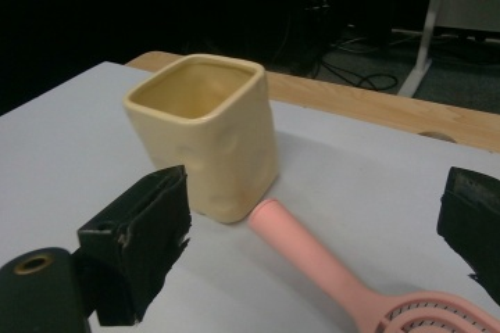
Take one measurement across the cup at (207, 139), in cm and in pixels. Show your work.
Real size: about 9.8 cm
Endpoints: (157, 167), (269, 107)
Size in pixels = sqrt((269 - 157)^2 + (167 - 107)^2) = 127 px
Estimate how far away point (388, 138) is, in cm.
31.7
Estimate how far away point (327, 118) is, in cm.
35.0
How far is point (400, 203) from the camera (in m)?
0.256
